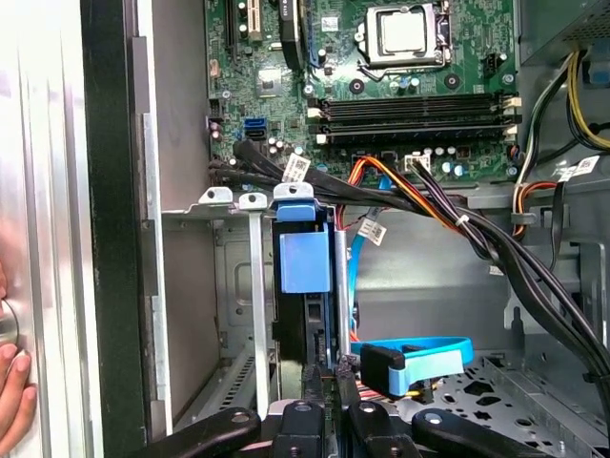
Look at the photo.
(1) Could a parallel gripper set to 5cm close around the blue plastic block at [303, 252]?
Solution: yep
(2) Please report the distance between the lens and the blue carrier bracket at [395, 363]. [centimeters] Leave out the unit.
Solution: 11.5
(3) What is the depth value of the blue plastic block at [303, 252], in centimeters? Leave out the unit.
Solution: 16.4
